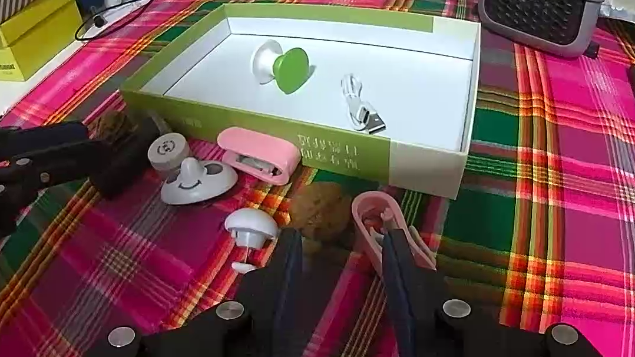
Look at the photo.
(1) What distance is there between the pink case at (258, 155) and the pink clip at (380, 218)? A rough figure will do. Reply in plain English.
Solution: About 0.07 meters, straight-line.
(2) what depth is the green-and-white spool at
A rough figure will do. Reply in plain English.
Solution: About 0.24 meters.
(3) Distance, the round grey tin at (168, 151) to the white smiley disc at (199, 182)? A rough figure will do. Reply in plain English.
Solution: 0.04 meters or so.
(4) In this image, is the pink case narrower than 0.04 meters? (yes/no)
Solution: yes
